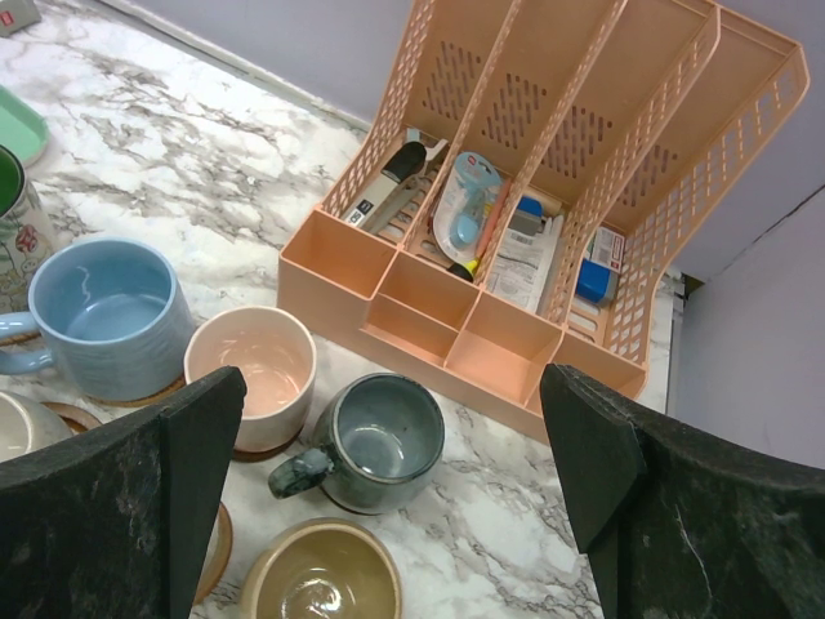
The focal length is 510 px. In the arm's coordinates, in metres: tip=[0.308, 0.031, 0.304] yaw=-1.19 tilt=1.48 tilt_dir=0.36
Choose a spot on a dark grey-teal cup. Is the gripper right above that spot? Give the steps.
Dark grey-teal cup: at (374, 457)
Where the gripper would land: (318, 518)
Offset right in the picture ≈ 0.049 m
Offset up in the picture ≈ 0.068 m
Picture right, in the arm's axes = (cos(yaw), sin(yaw)) = (cos(-1.19), sin(-1.19)) = (0.372, -0.928)
Picture up, in the arm's axes = (-sin(yaw), cos(yaw)) = (0.928, 0.372)
Move = offset right × picture right + offset up × picture up = 0.049 × (0.372, -0.928) + 0.068 × (0.928, 0.372) = (0.081, -0.020) m
Goal = tip + move = (0.308, 0.031) + (0.081, -0.020) = (0.389, 0.011) m
Distance to move = √(0.081² + (-0.020)²) = 0.083 m
Lined up (within 0.02 m)? 0.083 ≥ 0.02, so no
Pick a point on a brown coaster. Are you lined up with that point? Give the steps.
Brown coaster: at (79, 419)
Where the gripper would land: (318, 518)
Offset right in the picture ≈ -0.176 m
Offset up in the picture ≈ 0.079 m
Picture right, in the arm's axes = (cos(yaw), sin(yaw)) = (cos(-1.19), sin(-1.19)) = (0.372, -0.928)
Picture up, in the arm's axes = (-sin(yaw), cos(yaw)) = (0.928, 0.372)
Move = offset right × picture right + offset up × picture up = -0.176 × (0.372, -0.928) + 0.079 × (0.928, 0.372) = (0.008, 0.193) m
Goal = tip + move = (0.308, 0.031) + (0.008, 0.193) = (0.316, 0.224) m
Distance to move = √(0.008² + 0.193²) = 0.193 m
Lined up (within 0.02 m)? 0.193 ≥ 0.02, so no
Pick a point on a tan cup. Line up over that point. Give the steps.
Tan cup: at (262, 341)
Where the gripper would land: (318, 518)
Offset right in the picture ≈ -0.052 m
Offset up in the picture ≈ 0.138 m
Picture right, in the arm's axes = (cos(yaw), sin(yaw)) = (cos(-1.19), sin(-1.19)) = (0.372, -0.928)
Picture up, in the arm's axes = (-sin(yaw), cos(yaw)) = (0.928, 0.372)
Move = offset right × picture right + offset up × picture up = -0.052 × (0.372, -0.928) + 0.138 × (0.928, 0.372) = (0.109, 0.100) m
Goal = tip + move = (0.308, 0.031) + (0.109, 0.100) = (0.417, 0.131) m
Distance to move = √(0.109² + 0.100²) = 0.148 m
Lined up to begin with (within 0.02 m)? 0.148 ≥ 0.02, so no
